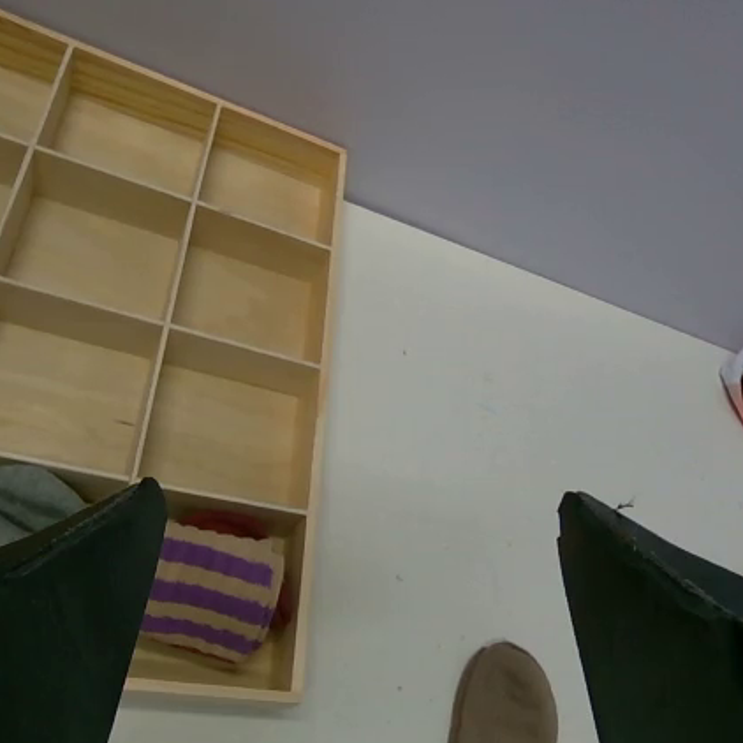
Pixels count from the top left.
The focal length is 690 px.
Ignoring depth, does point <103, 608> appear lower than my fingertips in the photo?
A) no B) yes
B)
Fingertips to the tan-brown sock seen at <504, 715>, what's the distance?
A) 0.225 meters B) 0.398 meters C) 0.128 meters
B)
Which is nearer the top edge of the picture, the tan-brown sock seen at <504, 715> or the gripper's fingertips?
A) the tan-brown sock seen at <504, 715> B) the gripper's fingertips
B)
